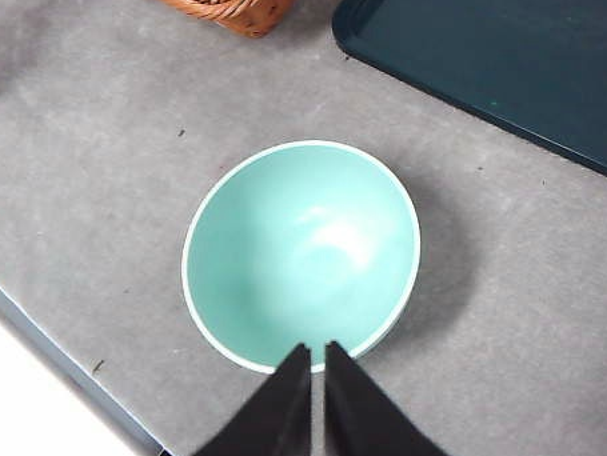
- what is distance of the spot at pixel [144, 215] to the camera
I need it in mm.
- 391 millimetres, roughly.
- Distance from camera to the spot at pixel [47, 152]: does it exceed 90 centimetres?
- no
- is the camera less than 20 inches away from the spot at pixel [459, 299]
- yes
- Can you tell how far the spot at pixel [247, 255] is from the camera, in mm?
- Roughly 342 millimetres from the viewpoint.
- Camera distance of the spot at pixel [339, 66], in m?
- The spot at pixel [339, 66] sits about 0.394 metres away.
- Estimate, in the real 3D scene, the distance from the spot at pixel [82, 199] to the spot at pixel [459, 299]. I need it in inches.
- About 10.1 inches apart.
